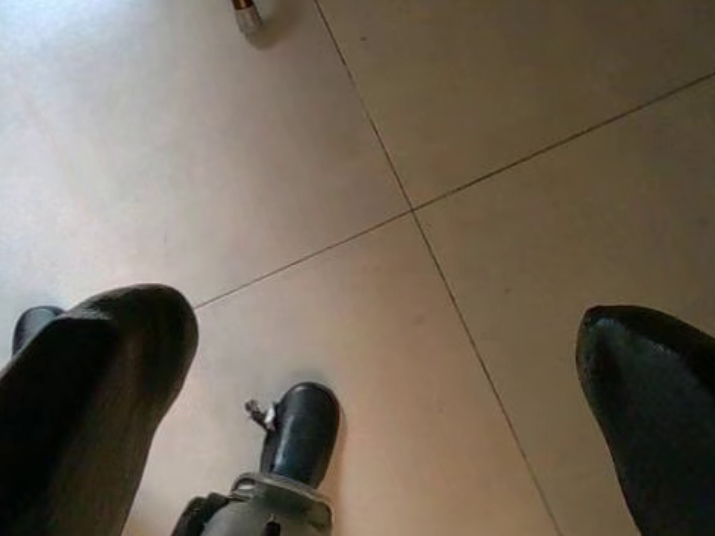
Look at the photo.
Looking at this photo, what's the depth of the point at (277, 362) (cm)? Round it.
65
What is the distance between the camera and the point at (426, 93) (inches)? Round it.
26
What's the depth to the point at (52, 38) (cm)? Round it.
66
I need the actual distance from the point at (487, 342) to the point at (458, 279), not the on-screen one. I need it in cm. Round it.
7
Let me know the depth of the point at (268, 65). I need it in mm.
654
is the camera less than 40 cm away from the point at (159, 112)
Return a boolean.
False
